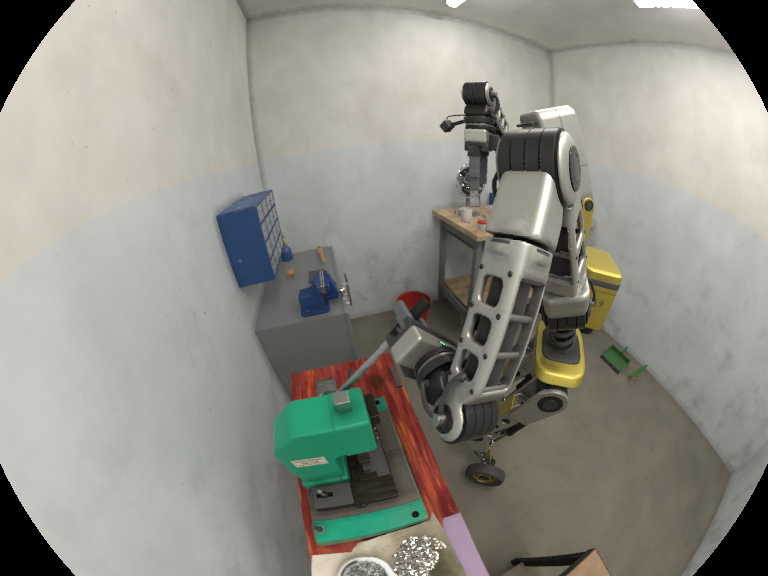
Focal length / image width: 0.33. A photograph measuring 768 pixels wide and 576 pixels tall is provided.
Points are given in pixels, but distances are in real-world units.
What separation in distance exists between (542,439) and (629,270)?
61.75 inches

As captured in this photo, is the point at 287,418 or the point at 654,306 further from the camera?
the point at 654,306

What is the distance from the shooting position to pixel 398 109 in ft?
4.923

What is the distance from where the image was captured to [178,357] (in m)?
0.415

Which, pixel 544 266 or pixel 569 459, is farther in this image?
pixel 569 459

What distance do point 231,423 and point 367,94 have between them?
1.932 m

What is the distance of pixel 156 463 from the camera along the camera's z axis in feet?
0.752

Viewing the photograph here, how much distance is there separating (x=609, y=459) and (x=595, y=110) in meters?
2.644

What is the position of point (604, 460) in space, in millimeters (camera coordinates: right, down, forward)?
(1334, 1044, 862)

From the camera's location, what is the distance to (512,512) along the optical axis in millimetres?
809

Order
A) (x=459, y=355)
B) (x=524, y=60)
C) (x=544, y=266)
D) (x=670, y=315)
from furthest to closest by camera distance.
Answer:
(x=524, y=60), (x=670, y=315), (x=459, y=355), (x=544, y=266)

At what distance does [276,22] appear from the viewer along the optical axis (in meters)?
0.923

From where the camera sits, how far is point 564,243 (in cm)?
26.5

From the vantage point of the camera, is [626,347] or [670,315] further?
[626,347]

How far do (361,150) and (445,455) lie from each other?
6.576ft

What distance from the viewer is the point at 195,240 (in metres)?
0.584

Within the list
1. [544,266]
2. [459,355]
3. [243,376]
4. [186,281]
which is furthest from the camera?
[243,376]

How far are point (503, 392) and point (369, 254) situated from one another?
6.076 feet

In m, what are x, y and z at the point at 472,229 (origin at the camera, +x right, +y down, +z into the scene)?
(0.566, -0.374, 1.533)

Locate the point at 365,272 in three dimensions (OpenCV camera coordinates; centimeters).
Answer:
(-15.3, -12.8, 210.0)

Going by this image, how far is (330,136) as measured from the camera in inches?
58.83

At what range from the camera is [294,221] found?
1730 millimetres

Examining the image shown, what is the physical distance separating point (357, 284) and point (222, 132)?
5.116ft
